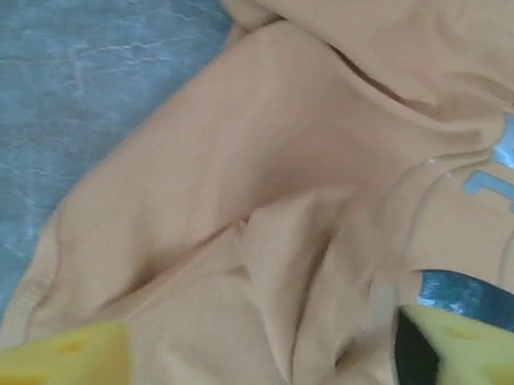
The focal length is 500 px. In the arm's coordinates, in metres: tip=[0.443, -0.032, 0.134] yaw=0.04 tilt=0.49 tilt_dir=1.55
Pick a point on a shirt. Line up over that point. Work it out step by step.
Shirt: at (286, 225)
Spot straight below the gripper: (254, 248)
Offset right in the picture ~ 0.012 m
Offset up in the picture ~ 0.010 m
Picture right, in the arm's axes = (cos(yaw), sin(yaw)) = (cos(0.04), sin(0.04)) = (0.999, 0.040)
Picture up, in the arm's axes = (-sin(yaw), cos(yaw)) = (-0.040, 0.999)
Move = offset right * picture right + offset up * picture up = 0.012 * (0.999, 0.040) + 0.010 * (-0.040, 0.999) = (0.012, 0.010) m
Target = tip + move = (0.443, -0.032) + (0.012, 0.010) = (0.455, -0.022) m
Length of the move = sqrt(0.012**2 + 0.010**2) = 0.016 m
Already lined up (within 0.02 m)? 0.016 < 0.02, so yes
